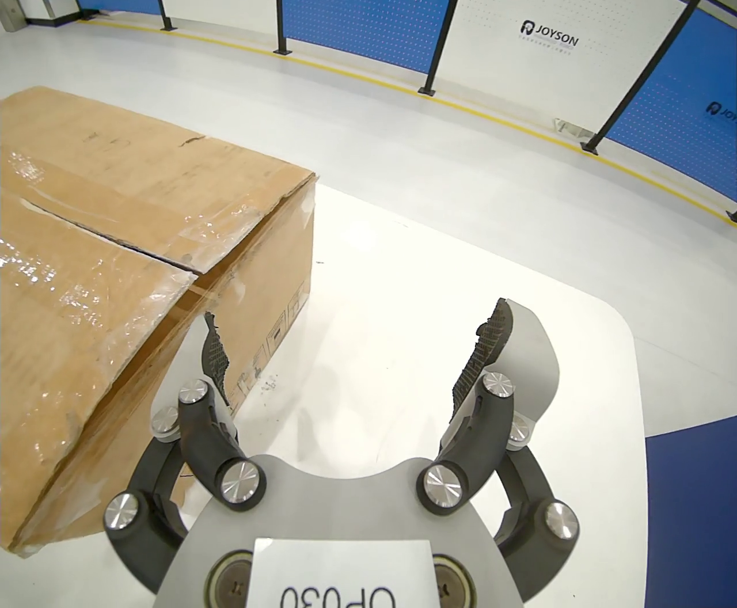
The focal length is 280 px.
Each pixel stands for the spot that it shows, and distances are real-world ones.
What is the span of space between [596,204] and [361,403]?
233.2 cm

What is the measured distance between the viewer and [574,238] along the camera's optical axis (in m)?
1.513

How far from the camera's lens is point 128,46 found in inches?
87.59

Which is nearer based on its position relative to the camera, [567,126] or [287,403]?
[287,403]

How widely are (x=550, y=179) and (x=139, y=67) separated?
126.52 inches

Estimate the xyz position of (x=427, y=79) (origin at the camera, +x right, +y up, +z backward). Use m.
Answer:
(0.633, 1.837, -2.236)

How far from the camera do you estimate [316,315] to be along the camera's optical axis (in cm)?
32.2

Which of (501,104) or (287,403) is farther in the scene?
(501,104)

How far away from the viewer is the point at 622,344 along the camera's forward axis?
35.5 cm

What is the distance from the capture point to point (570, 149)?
210.9cm

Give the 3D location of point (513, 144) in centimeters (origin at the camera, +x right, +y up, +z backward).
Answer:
(123.3, 116.2, -201.3)

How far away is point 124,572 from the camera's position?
0.617ft

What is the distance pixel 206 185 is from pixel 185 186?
0.013 meters

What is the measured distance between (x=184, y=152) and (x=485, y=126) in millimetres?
2562

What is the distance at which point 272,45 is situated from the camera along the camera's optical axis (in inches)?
97.58

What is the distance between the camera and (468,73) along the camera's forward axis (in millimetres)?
2118

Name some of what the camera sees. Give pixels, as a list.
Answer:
- box (114, 242)
